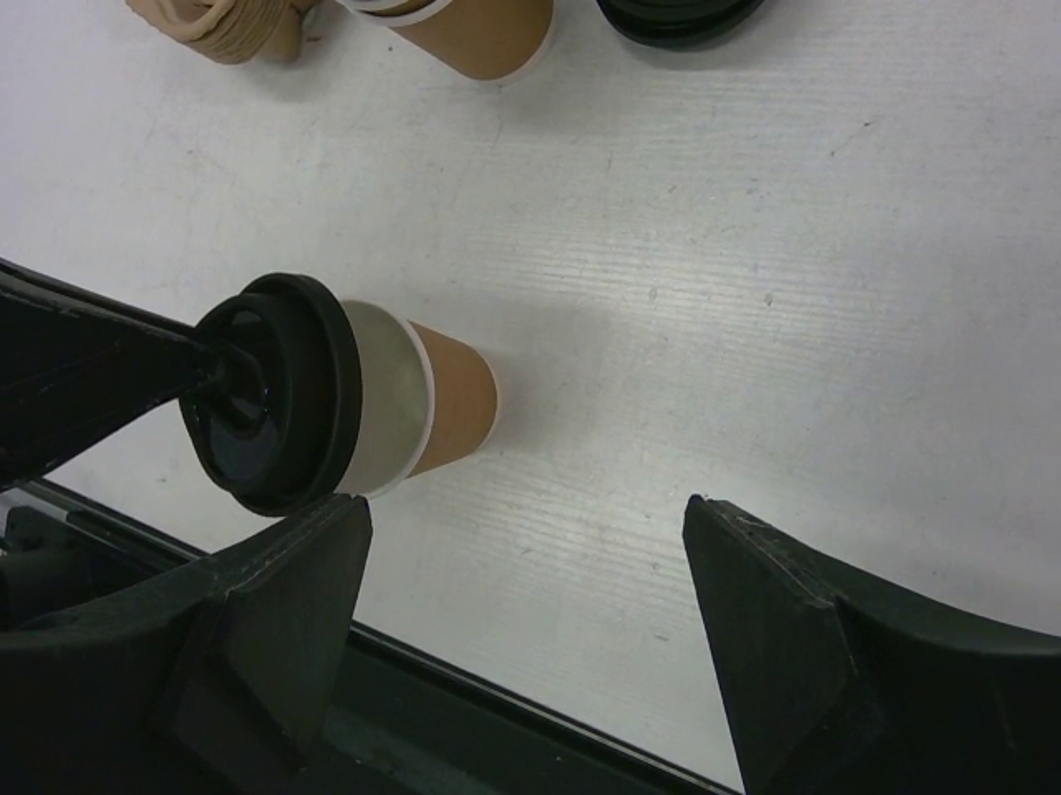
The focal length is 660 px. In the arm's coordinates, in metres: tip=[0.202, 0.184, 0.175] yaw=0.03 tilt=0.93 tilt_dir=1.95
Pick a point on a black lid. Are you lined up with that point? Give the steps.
Black lid: at (274, 431)
Going straight down, the gripper lands at: (677, 429)
Error right in the image ≈ -0.103 m
Error up in the image ≈ 0.005 m
Image right, in the arm's axes = (cos(yaw), sin(yaw)) = (cos(0.03), sin(0.03)) = (1.000, 0.030)
Image up, in the arm's axes = (-sin(yaw), cos(yaw)) = (-0.030, 1.000)
Move = error right * image right + error up * image up = -0.103 * (1.000, 0.030) + 0.005 * (-0.030, 1.000) = (-0.103, 0.002) m
Goal = tip + move = (0.202, 0.184) + (-0.103, 0.002) = (0.099, 0.186) m
Distance to move = sqrt((-0.103)^2 + 0.002^2) = 0.103 m
Lined up (within 0.02 m)? 0.103 >= 0.02, so no
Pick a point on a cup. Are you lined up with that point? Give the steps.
Cup: at (491, 40)
Going straight down, the gripper lands at: (677, 429)
Error right in the image ≈ -0.080 m
Error up in the image ≈ 0.183 m
Image right, in the arm's axes = (cos(yaw), sin(yaw)) = (cos(0.03), sin(0.03)) = (1.000, 0.030)
Image up, in the arm's axes = (-sin(yaw), cos(yaw)) = (-0.030, 1.000)
Move = error right * image right + error up * image up = -0.080 * (1.000, 0.030) + 0.183 * (-0.030, 1.000) = (-0.085, 0.181) m
Goal = tip + move = (0.202, 0.184) + (-0.085, 0.181) = (0.117, 0.365) m
Distance to move = sqrt((-0.085)^2 + 0.181^2) = 0.200 m
Lined up (within 0.02 m)? 0.200 >= 0.02, so no
